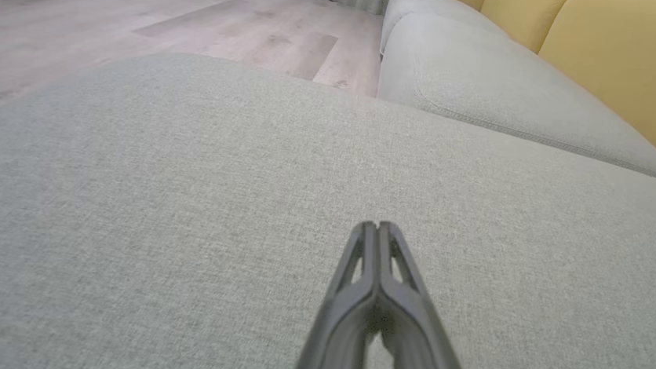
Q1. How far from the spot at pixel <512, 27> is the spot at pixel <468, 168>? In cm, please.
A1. 182.7 centimeters

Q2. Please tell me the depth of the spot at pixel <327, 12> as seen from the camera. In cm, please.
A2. 291.2 centimeters

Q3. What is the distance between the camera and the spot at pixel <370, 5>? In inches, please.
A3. 135.2 inches

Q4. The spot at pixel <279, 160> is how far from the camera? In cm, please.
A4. 28.6 centimeters

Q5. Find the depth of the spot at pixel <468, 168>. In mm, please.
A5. 330 millimeters

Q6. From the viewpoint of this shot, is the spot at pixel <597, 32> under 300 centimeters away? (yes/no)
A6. yes

